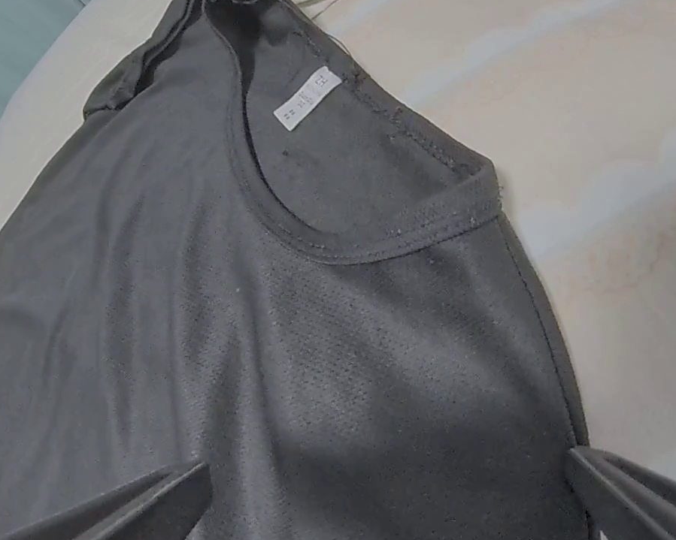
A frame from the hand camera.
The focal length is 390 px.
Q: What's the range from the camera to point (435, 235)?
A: Its depth is about 11.1 cm.
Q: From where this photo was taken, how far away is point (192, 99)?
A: I'd estimate 22.3 cm.
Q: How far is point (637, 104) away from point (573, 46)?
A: It comes to 3.5 cm.
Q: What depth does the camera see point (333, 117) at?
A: It's about 15.4 cm away.
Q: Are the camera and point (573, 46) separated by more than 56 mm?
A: yes
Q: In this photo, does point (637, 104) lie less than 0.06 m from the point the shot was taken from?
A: no
